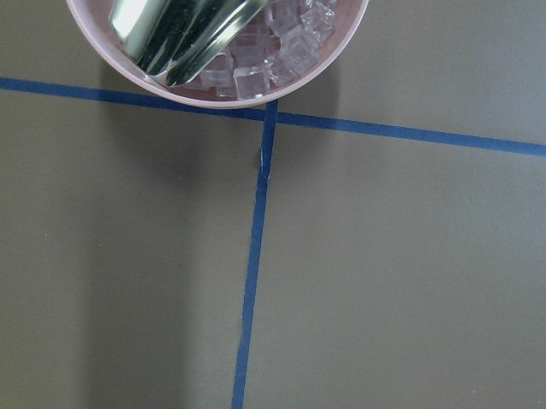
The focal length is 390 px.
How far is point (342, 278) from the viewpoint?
0.355 meters

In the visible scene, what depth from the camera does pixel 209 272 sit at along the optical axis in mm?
348

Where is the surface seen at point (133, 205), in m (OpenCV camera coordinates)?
(-0.122, 0.002, 0.343)

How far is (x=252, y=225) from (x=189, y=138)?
9.4 centimetres

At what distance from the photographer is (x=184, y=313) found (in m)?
0.347

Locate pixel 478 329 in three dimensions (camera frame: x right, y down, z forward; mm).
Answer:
(188, 116, 363)

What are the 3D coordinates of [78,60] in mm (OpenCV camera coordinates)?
(-168, -123, 337)

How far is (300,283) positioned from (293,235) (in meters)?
0.043

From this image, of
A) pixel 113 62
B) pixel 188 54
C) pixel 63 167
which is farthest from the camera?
pixel 63 167

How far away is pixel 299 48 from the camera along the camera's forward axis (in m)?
0.295

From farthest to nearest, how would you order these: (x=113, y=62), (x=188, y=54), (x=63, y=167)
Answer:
(x=63, y=167) → (x=188, y=54) → (x=113, y=62)

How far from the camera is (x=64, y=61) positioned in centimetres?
33.6

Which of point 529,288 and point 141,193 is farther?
point 529,288

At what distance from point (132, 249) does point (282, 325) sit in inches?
5.85

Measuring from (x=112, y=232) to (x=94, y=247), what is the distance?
0.066 feet

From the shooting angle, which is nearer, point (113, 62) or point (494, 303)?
point (113, 62)

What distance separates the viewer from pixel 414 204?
14.07 inches

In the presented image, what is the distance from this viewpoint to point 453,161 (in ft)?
1.176

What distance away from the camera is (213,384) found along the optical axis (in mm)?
349

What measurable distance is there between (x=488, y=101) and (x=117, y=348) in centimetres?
39.9

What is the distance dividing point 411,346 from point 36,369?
1.090ft

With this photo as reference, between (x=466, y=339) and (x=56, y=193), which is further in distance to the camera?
(x=466, y=339)

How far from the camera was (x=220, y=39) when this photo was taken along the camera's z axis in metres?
0.269
